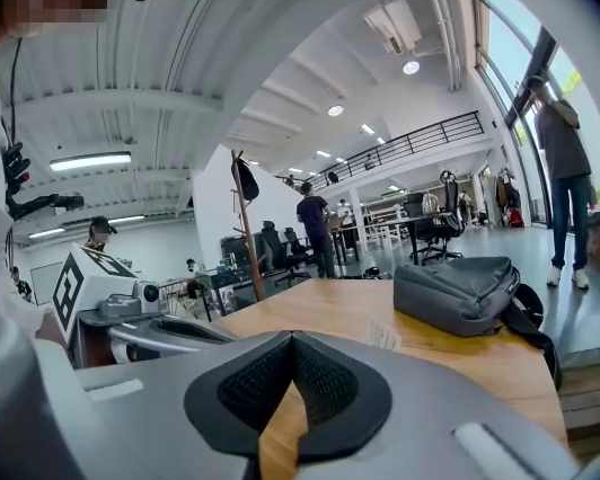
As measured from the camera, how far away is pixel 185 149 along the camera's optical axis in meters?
2.27

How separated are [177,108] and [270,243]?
2.25m

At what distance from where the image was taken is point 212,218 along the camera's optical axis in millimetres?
2923

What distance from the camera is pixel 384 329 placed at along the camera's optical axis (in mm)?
221

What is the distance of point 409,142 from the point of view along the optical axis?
439.9 cm

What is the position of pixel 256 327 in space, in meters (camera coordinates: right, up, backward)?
(-0.155, -0.316, -0.561)

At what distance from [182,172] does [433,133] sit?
6.69 metres

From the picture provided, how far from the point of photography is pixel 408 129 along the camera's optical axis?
432.4 centimetres

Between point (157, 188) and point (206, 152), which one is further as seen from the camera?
point (157, 188)

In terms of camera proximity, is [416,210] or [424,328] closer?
[424,328]

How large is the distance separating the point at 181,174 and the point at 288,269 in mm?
2806

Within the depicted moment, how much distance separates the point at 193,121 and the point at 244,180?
168.5 centimetres

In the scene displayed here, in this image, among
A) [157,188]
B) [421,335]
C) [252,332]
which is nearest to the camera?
[421,335]

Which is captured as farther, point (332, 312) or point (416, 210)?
point (416, 210)

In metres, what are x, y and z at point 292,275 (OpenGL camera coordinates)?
(-0.125, -0.617, -2.899)

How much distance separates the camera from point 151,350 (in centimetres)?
7.6

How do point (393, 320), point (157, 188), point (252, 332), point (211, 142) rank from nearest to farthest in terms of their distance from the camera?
1. point (393, 320)
2. point (252, 332)
3. point (211, 142)
4. point (157, 188)

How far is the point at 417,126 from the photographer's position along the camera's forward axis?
412.1 cm

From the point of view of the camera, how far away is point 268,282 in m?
3.03

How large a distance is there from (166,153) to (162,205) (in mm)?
2009

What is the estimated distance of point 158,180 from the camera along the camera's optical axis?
2.56m

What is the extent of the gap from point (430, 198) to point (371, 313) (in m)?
1.41

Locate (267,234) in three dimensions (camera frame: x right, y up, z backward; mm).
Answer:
(-535, 85, -2792)
